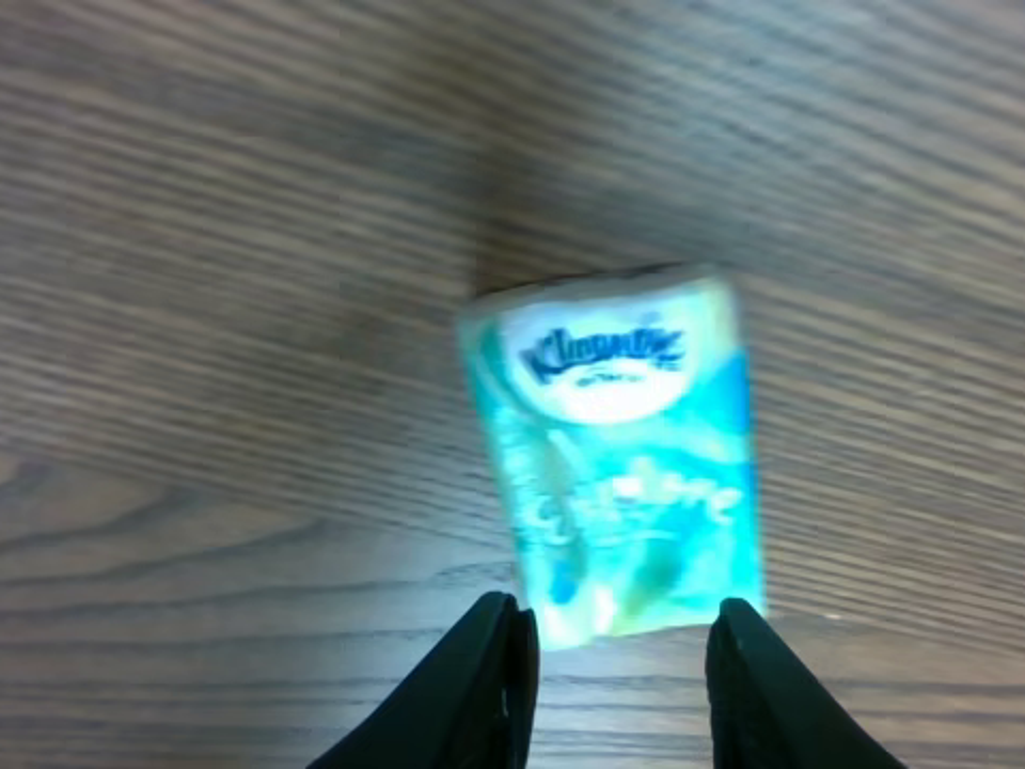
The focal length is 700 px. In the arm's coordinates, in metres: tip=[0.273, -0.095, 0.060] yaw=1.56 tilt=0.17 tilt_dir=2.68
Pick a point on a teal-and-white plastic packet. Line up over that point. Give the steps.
Teal-and-white plastic packet: pixel (605, 353)
Spot straight below the gripper: (594, 494)
Gap right in the picture: about 0.002 m
Gap up in the picture: about 0.028 m
Picture right, in the arm's axes = (cos(yaw), sin(yaw)) = (cos(1.56), sin(1.56)) = (0.011, 1.000)
Picture up, in the arm's axes = (-sin(yaw), cos(yaw)) = (-1.000, 0.011)
Move = gap right * picture right + gap up * picture up = 0.002 * (0.011, 1.000) + 0.028 * (-1.000, 0.011) = (-0.028, 0.002) m
Target = tip + move = (0.273, -0.095) + (-0.028, 0.002) = (0.245, -0.093) m
Length of the move = sqrt((-0.028)^2 + 0.002^2) = 0.028 m
Lined up before moving (within 0.02 m)? 0.028 >= 0.02, so no
